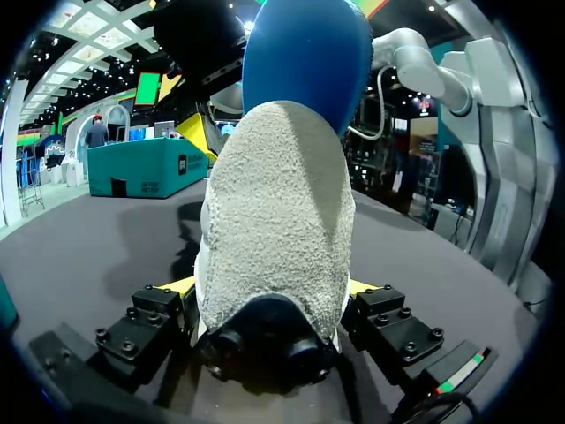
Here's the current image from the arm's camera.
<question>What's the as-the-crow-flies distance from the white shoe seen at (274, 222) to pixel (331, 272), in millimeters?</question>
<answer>27 mm.</answer>
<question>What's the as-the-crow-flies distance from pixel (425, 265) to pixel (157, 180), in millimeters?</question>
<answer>529 mm.</answer>
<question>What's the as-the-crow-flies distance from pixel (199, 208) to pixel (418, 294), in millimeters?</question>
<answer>369 mm.</answer>
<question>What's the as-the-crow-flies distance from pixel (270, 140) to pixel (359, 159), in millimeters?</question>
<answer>2817 mm.</answer>
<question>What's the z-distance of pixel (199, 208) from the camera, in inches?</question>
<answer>13.4 in.</answer>
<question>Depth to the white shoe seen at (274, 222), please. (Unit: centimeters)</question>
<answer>6.1 cm.</answer>
